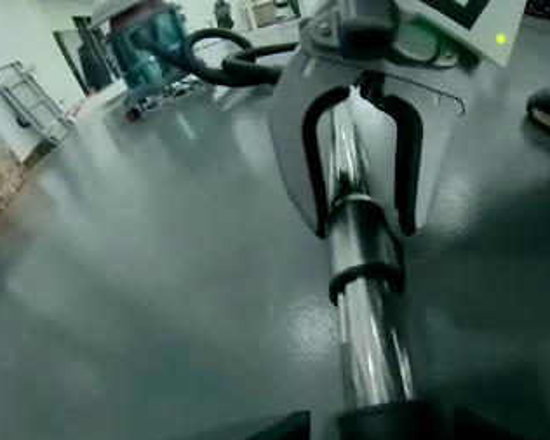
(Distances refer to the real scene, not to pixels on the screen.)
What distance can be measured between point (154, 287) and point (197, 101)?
713 millimetres

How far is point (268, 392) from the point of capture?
0.522ft

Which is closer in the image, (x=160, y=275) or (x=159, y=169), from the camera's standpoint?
(x=160, y=275)

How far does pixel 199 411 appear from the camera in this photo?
16.9 centimetres

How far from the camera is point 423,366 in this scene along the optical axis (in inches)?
5.01

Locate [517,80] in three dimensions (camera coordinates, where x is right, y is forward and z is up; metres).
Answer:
(0.477, 0.405, 0.353)

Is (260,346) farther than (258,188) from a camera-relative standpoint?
No

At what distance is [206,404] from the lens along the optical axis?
0.560 feet

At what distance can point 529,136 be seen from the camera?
0.261 meters

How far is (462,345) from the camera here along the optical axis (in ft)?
0.408

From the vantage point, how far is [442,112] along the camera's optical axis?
0.438ft

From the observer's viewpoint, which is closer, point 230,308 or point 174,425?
point 174,425

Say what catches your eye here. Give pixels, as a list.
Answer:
- chrome wand [371,333]

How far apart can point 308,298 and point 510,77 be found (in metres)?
0.663

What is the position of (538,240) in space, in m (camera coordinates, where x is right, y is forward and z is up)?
(0.221, 0.152, -0.004)

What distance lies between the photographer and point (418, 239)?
0.664ft

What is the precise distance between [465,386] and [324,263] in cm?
14.7

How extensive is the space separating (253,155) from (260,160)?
2.7cm
